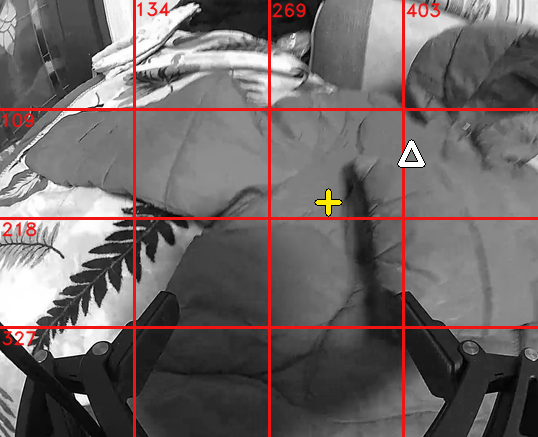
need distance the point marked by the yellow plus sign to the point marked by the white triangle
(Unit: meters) I get 0.123 meters.
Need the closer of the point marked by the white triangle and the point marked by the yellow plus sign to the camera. The point marked by the yellow plus sign is the nearer one.
